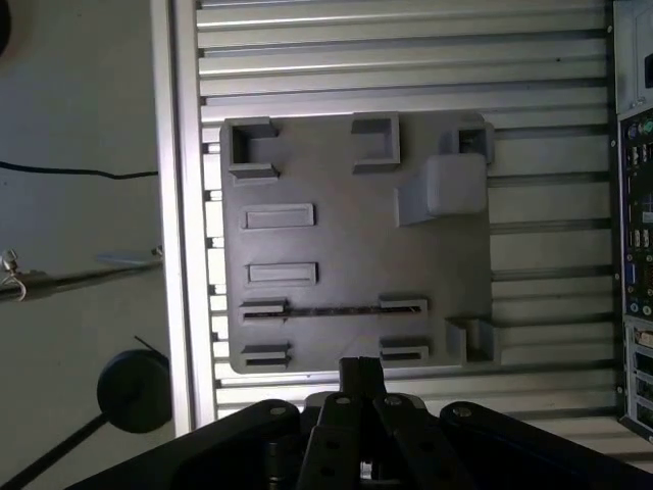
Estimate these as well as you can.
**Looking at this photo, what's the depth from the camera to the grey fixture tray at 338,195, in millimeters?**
327 millimeters

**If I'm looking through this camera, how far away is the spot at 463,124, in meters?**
0.289 meters

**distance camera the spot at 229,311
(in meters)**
0.330 meters

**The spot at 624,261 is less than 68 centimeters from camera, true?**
yep

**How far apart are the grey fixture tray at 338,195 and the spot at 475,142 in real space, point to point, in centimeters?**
11.3 centimeters

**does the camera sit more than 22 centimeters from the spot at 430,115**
yep

